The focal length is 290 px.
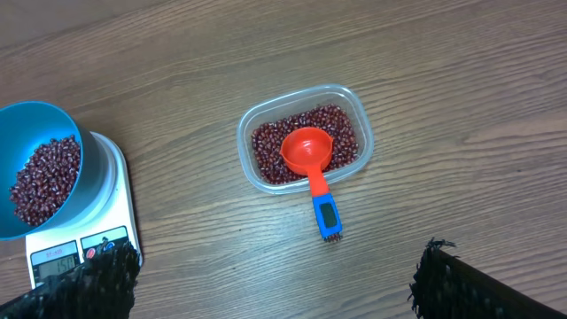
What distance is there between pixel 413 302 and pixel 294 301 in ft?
0.48

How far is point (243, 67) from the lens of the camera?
0.46 meters

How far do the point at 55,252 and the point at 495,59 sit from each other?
0.69 meters

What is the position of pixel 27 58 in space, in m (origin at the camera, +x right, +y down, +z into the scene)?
(-0.453, -0.179, 0.511)

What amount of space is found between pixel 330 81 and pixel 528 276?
0.36 metres

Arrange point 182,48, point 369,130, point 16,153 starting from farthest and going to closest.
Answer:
1. point 182,48
2. point 16,153
3. point 369,130

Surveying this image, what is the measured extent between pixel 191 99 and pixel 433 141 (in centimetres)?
36.7

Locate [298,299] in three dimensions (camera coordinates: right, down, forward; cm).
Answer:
(2.2, 18.2, 37.0)

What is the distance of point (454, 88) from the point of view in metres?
0.42

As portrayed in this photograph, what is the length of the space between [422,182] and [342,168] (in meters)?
0.13

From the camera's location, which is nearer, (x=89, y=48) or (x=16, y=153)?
(x=16, y=153)

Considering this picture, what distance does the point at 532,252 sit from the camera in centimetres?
35.6

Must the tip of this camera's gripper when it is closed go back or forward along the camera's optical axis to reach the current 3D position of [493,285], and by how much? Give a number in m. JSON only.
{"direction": "back", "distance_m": 0.027}

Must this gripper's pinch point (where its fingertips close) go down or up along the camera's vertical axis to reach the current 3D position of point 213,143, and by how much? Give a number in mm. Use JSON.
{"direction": "up", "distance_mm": 56}

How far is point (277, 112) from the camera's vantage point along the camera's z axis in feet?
1.25

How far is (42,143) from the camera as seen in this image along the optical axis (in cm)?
41.0

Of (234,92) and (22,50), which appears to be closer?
(234,92)

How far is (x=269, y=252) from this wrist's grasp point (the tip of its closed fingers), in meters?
0.31

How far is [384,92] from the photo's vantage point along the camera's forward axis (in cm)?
42.7

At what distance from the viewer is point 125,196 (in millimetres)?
404

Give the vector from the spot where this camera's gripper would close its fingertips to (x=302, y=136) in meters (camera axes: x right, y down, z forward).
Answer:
(0.029, -0.063, 0.287)

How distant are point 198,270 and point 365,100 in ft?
1.11

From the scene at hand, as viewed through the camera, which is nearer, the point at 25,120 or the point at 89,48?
the point at 25,120

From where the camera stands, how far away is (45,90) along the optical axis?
490mm

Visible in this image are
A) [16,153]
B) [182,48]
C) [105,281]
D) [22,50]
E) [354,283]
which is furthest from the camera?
[22,50]

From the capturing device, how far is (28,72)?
50.3 cm

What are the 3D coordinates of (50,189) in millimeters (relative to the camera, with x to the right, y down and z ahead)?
(-306, 41, 377)
